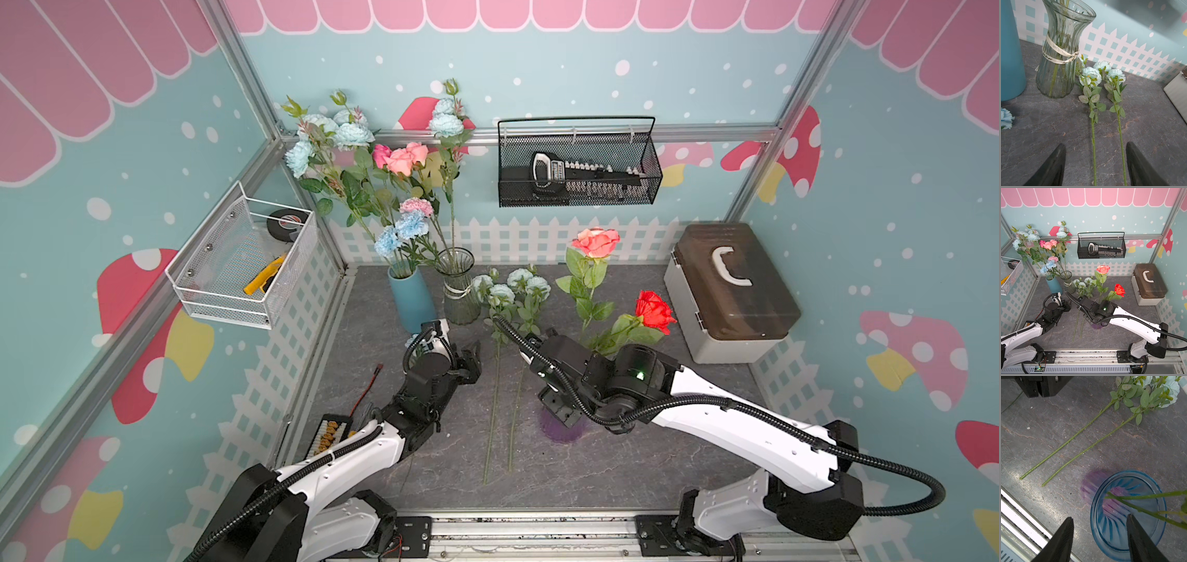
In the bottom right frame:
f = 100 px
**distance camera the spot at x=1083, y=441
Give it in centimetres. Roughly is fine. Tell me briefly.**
The camera is separated from the spot at x=1083, y=441 by 34 centimetres.

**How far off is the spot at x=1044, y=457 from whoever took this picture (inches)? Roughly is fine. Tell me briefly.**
The distance between the lens and the spot at x=1044, y=457 is 13 inches.

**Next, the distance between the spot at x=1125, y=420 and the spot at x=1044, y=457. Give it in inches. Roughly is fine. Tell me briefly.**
The distance of the spot at x=1125, y=420 from the spot at x=1044, y=457 is about 12 inches.

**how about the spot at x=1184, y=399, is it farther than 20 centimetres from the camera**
yes

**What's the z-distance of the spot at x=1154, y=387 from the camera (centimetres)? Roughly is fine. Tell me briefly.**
The spot at x=1154, y=387 is at a depth of 39 centimetres.

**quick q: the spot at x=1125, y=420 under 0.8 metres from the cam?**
yes

